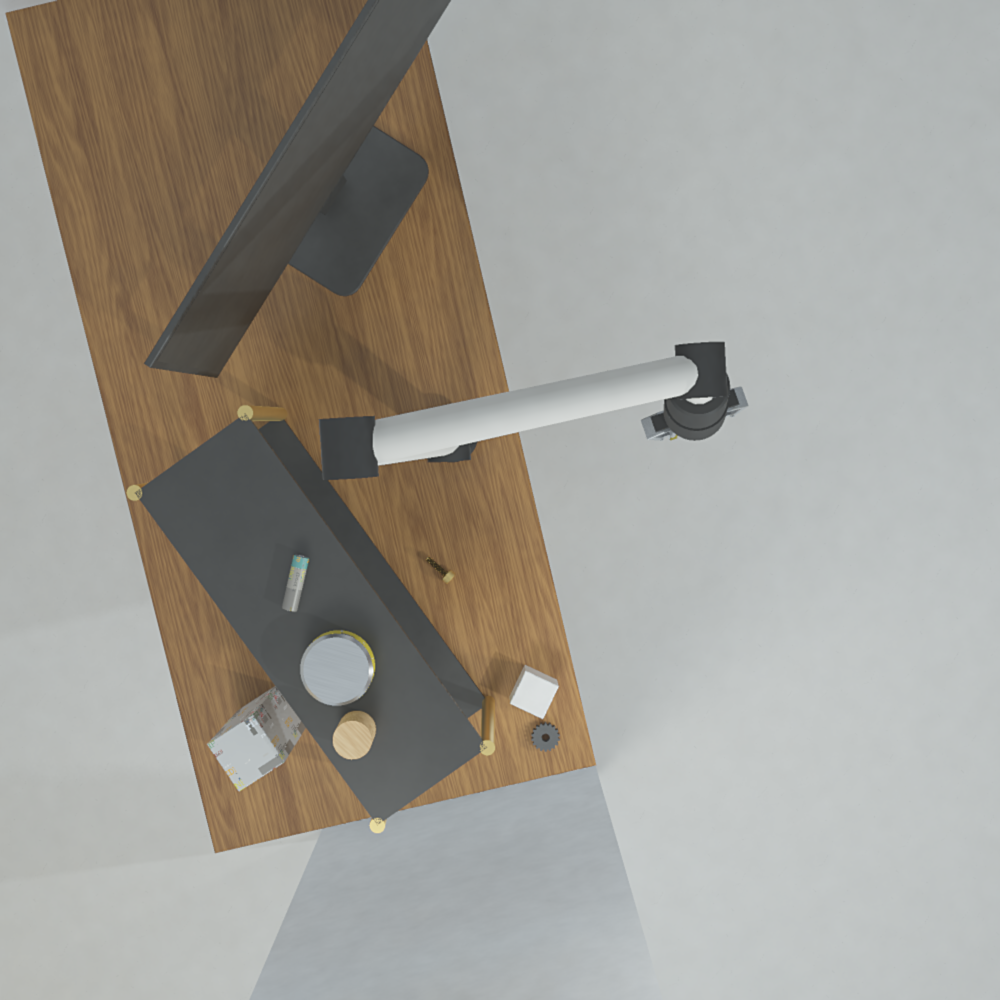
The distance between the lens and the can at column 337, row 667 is 1.63 metres.
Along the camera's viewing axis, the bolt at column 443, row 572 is 1.92 metres out.
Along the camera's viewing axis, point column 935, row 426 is 2.78 metres out.
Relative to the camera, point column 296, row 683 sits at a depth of 1.67 metres.
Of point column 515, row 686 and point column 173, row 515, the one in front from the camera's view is point column 173, row 515.
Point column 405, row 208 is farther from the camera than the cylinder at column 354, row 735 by 0.28 metres.
